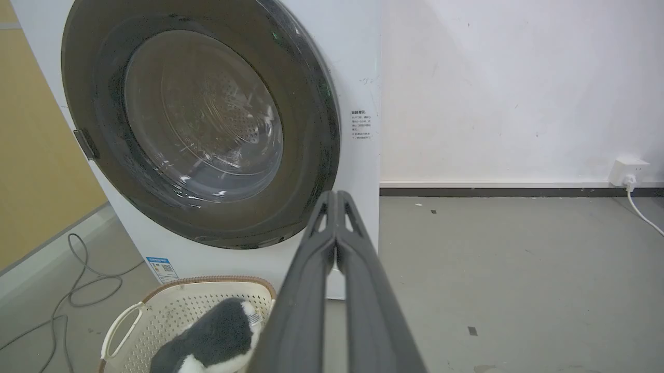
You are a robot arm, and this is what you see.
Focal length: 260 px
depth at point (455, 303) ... 62.8 centimetres
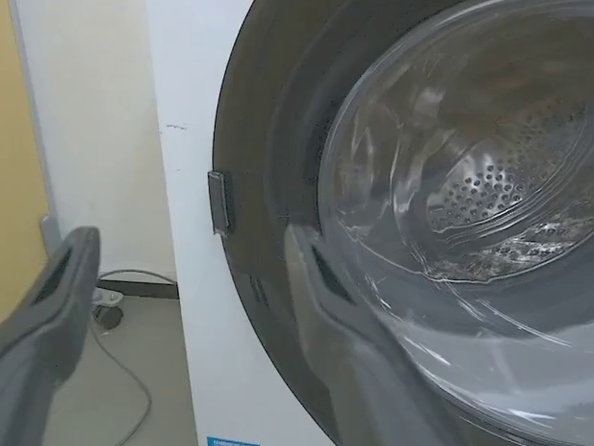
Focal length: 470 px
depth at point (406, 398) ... 6.5 centimetres
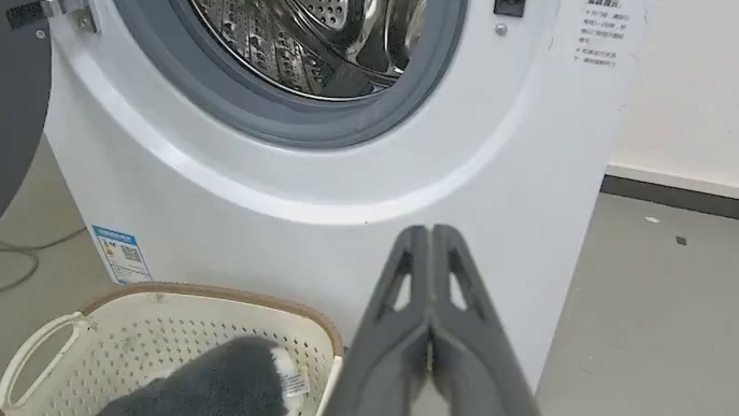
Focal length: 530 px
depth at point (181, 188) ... 61.9 centimetres
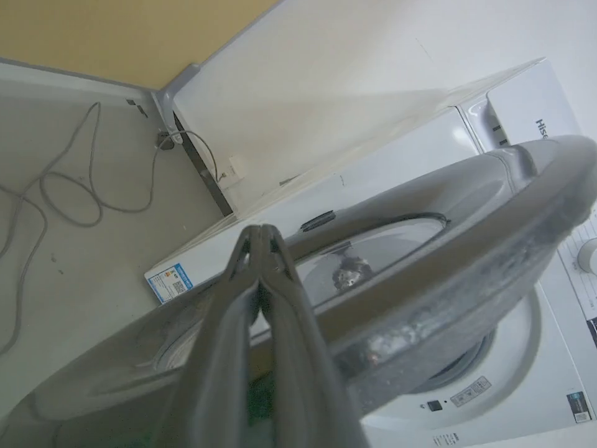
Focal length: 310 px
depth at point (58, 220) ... 59.9 centimetres
